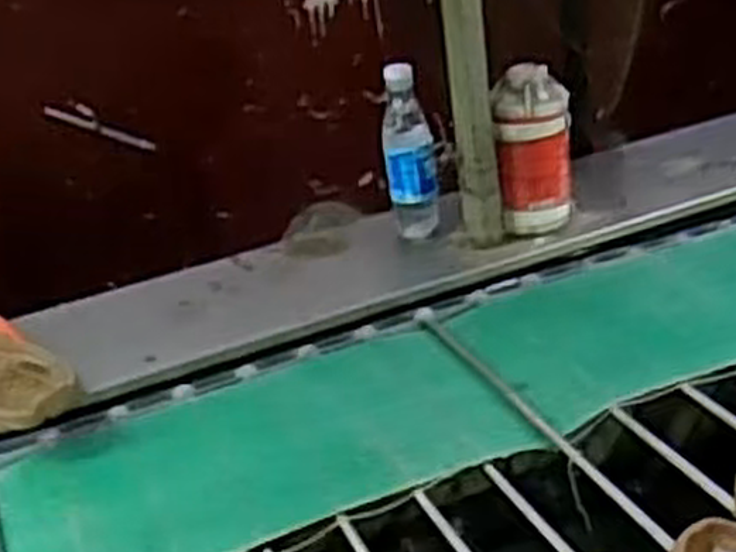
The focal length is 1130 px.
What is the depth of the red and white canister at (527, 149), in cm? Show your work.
Edges: (526, 62), (541, 236)
Actual size ~ 20.9 cm
Size in pixels = sqrt((541 - 526)**2 + (236 - 62)**2) = 175 px
Depth = focal length * actual size / size in pixels = 1130 * 20.9 / 175 = 135.0 cm
